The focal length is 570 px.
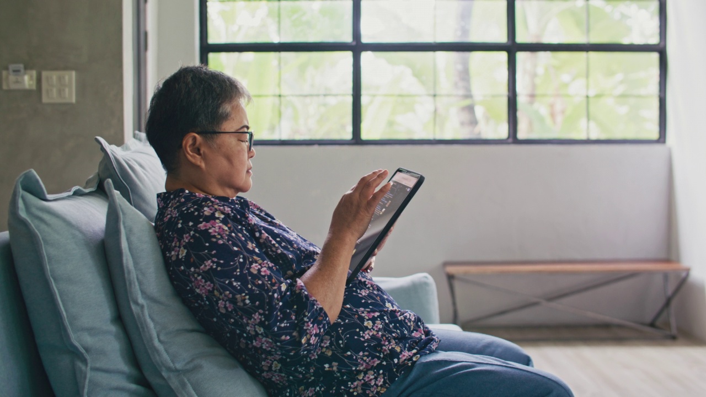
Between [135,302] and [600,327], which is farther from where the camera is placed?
[600,327]

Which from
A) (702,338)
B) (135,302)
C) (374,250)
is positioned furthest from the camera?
(702,338)

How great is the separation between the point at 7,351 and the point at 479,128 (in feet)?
9.65

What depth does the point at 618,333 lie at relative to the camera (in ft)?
10.6

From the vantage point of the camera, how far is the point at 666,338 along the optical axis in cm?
311

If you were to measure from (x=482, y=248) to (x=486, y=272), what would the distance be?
1.02ft

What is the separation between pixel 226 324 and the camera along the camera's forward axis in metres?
1.04

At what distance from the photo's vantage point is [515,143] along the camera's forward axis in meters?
3.40

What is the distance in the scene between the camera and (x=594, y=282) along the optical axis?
3381 mm

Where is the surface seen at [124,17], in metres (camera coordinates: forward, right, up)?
(2.57, -1.03, 0.81)

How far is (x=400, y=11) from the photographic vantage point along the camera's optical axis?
3379 mm

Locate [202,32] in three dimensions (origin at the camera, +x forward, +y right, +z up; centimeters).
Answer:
(335, -88, 97)

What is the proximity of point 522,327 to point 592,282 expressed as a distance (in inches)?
19.5

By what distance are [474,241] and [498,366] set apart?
7.19 feet

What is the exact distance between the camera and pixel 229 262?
3.33 ft

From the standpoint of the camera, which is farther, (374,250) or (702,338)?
(702,338)

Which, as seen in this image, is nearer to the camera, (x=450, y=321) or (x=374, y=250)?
(x=374, y=250)

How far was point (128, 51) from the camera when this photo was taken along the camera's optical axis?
2639mm

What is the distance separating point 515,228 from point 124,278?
107 inches

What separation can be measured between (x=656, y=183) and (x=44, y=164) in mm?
3267

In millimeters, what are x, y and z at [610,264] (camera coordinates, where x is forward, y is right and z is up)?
(3170, 1434, -370)

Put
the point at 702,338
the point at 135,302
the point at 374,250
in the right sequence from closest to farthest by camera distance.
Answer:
the point at 135,302, the point at 374,250, the point at 702,338

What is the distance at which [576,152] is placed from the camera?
3350 mm
